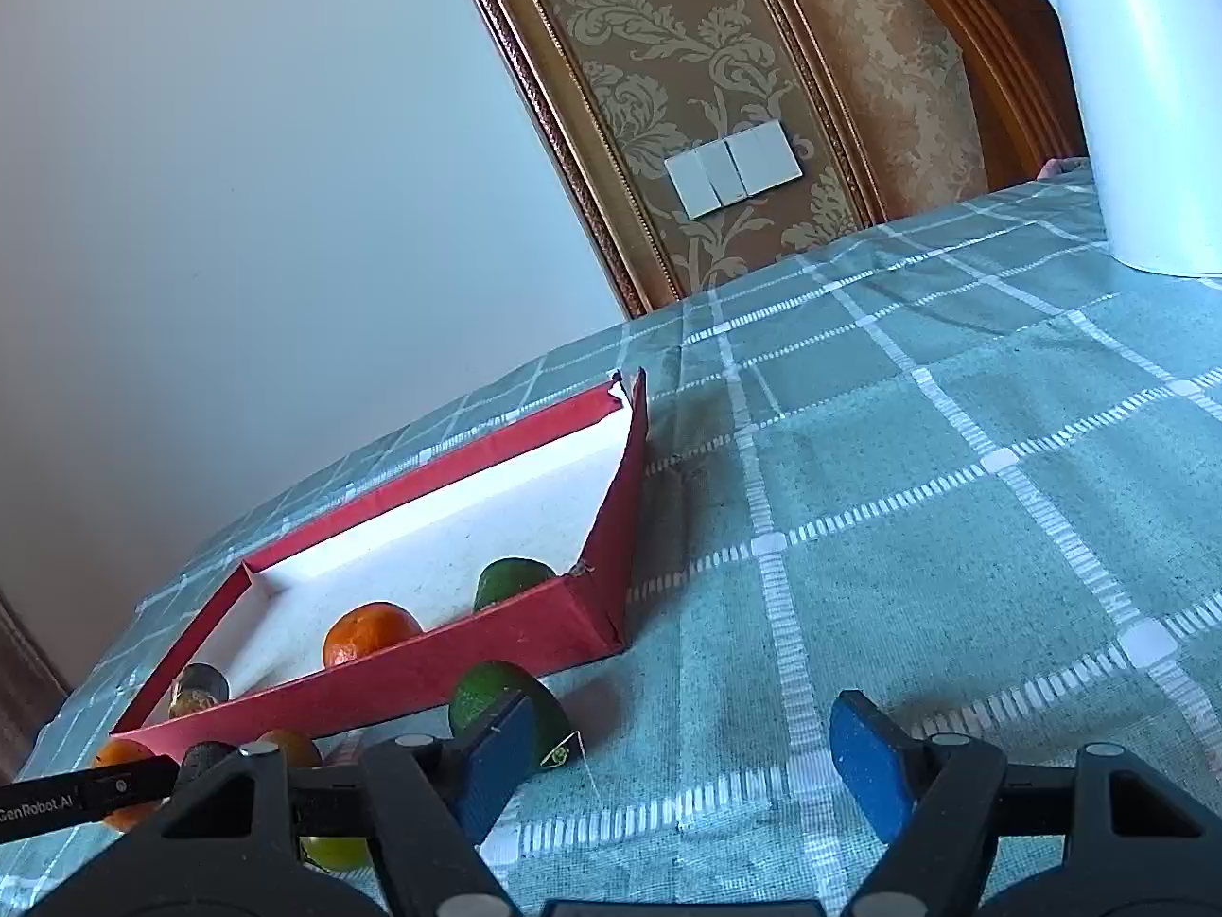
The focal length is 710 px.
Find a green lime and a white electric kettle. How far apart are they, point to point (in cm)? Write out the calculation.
Green lime: pixel (503, 581), depth ≈ 24.7 cm
White electric kettle: pixel (1202, 141), depth ≈ 25.2 cm
Difference across the image ≈ 40.4 cm
Depth difference = 25.2 − 24.7 = 0.5 cm
Total distance = √(difference across the image² + depth difference²) = √(40.4² + 0.5²) = 40.4 cm
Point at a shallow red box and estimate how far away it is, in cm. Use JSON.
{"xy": [546, 487], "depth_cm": 38.2}
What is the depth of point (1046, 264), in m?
0.390
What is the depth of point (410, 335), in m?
0.904
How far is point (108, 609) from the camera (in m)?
0.928
